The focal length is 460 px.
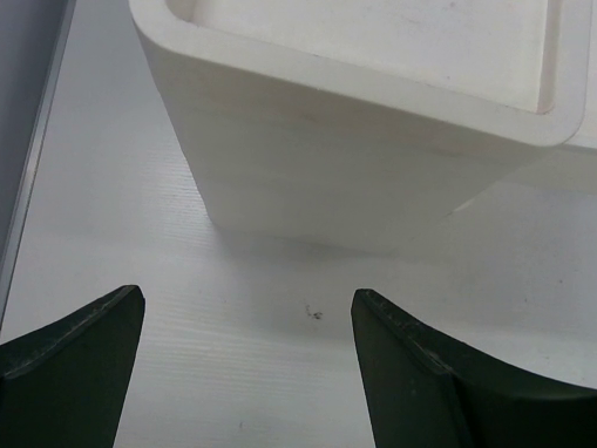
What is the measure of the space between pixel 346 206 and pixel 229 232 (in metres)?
0.151

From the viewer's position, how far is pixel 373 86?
184mm

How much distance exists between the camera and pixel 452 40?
0.216 m

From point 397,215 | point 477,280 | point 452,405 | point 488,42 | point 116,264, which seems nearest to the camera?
point 452,405

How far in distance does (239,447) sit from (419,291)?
211 mm

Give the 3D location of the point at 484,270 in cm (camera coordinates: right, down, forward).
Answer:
(17.3, 4.4, 43.8)

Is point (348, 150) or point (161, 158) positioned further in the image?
point (161, 158)

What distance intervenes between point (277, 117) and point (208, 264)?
237mm

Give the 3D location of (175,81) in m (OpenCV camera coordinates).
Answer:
(-0.051, -0.059, 0.189)

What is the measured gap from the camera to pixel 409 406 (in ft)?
0.312

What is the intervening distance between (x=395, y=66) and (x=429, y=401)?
0.164 metres

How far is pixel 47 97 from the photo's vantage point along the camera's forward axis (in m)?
0.448

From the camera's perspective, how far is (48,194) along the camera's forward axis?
41.8 centimetres

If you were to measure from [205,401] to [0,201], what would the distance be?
0.270m

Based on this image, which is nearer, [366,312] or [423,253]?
[366,312]

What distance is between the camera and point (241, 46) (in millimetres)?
175

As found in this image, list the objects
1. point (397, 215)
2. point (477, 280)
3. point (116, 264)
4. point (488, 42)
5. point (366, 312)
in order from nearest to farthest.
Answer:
point (366, 312), point (488, 42), point (397, 215), point (116, 264), point (477, 280)

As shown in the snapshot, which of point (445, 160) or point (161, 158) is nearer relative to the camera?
point (445, 160)

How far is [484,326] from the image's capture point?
42.5cm

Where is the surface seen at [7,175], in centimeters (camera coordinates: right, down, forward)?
(-27.9, -4.7, 42.0)

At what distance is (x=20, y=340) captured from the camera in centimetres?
9.1

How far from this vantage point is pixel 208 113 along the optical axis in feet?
0.692

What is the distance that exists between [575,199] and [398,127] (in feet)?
1.145
